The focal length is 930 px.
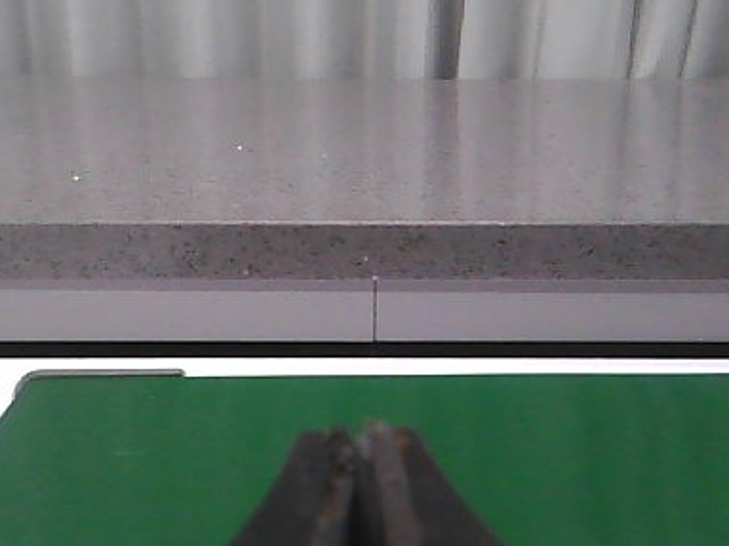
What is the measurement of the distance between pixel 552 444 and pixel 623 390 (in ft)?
0.208

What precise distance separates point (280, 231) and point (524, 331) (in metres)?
0.177

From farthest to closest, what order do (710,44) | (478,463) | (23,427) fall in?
(710,44) > (23,427) > (478,463)

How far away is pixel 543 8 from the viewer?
0.999 metres

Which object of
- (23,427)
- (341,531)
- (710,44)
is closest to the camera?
(341,531)

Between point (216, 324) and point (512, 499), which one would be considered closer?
point (512, 499)

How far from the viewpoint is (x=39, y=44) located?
1.025 meters

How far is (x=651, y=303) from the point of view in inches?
24.21

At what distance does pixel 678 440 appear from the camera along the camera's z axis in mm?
393

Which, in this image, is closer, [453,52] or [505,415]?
[505,415]

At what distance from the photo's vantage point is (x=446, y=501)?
9.7 centimetres

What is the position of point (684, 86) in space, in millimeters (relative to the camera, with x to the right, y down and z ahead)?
(362, -211, 1069)

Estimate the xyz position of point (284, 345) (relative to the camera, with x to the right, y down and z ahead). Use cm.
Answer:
(-5.4, 4.9, 63.2)

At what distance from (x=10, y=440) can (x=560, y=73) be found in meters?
0.779

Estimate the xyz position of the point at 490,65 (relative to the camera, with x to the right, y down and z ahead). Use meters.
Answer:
(0.137, -0.227, 1.025)

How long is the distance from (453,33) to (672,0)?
9.09 inches

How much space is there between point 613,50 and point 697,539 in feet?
2.556

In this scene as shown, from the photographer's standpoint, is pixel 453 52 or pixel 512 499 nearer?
pixel 512 499

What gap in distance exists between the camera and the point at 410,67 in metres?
1.019

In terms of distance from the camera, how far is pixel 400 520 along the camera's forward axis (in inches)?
3.64

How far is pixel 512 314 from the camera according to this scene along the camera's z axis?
620mm

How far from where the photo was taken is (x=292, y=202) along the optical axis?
62.6 centimetres

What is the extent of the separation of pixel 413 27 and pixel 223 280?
504 millimetres
